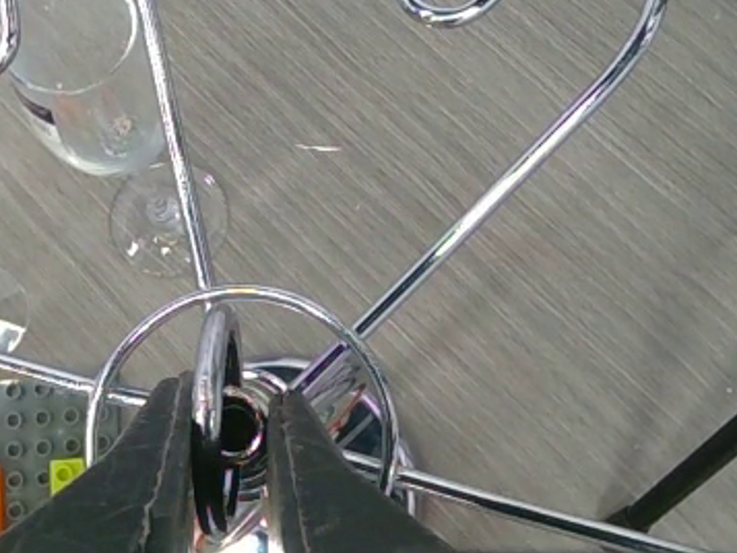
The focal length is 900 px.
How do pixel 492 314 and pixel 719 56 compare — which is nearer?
pixel 492 314

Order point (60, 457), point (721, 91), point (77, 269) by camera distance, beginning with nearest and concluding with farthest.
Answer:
point (60, 457), point (77, 269), point (721, 91)

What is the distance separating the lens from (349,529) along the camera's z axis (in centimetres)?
8.6

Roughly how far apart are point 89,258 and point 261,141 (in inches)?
4.72

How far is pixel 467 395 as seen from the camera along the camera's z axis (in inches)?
19.14

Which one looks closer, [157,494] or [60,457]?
[157,494]

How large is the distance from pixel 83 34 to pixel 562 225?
0.30 metres

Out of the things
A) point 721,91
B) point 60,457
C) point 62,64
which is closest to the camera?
point 62,64

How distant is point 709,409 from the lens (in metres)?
0.49

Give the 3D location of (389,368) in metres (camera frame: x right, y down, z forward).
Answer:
(0.010, 0.050, 0.488)

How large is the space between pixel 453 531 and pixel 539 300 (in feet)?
0.43

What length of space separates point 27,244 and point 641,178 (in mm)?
348

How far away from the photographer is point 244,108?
0.52 meters

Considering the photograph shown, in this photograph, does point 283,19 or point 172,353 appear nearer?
point 172,353

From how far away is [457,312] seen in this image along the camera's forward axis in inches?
19.58

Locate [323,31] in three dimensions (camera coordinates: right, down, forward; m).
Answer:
(-0.029, -0.145, 0.536)

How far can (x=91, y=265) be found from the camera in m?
0.49

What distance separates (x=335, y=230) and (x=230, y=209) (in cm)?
6.1

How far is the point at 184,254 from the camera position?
1.625ft

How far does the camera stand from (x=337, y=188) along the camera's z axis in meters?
0.51

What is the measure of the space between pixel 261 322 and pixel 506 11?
23.5 cm

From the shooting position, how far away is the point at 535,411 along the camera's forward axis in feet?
1.59

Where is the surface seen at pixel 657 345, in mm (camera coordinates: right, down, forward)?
(152, 37, 498)
